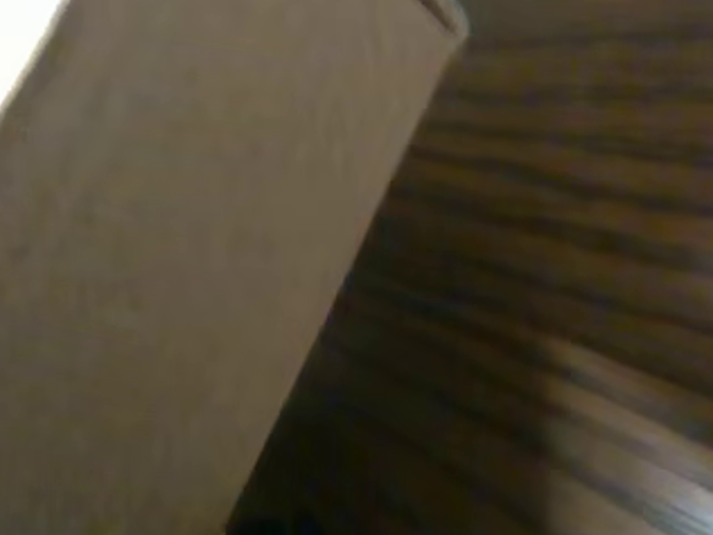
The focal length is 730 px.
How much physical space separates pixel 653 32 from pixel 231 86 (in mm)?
51

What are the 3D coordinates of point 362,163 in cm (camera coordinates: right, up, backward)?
(0.0, 1.2, -8.6)

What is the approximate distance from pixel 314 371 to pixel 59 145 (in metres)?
0.10

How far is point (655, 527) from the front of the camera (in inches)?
3.87

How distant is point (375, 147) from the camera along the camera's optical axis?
8.6cm

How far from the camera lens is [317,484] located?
0.523 feet

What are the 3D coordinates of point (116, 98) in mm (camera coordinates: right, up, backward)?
(-22, 15, -65)

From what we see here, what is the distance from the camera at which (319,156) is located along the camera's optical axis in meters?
0.08

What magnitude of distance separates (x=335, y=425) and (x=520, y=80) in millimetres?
79

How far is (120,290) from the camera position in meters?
0.07

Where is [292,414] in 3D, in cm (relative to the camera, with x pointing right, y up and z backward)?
(-1.5, -3.3, -16.3)

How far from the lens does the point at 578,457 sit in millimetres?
106

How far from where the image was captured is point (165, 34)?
6.7 centimetres

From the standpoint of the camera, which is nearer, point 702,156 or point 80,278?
point 80,278

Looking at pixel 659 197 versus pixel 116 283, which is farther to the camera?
pixel 659 197

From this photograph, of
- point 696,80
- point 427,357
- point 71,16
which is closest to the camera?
point 71,16

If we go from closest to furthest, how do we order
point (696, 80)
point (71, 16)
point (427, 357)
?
point (71, 16)
point (696, 80)
point (427, 357)

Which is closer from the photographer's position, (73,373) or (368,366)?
(73,373)

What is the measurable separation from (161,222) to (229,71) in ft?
0.05

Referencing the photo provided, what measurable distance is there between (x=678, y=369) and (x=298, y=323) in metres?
0.05

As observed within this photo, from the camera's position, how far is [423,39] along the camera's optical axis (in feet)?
0.28

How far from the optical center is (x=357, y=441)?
14.5 centimetres
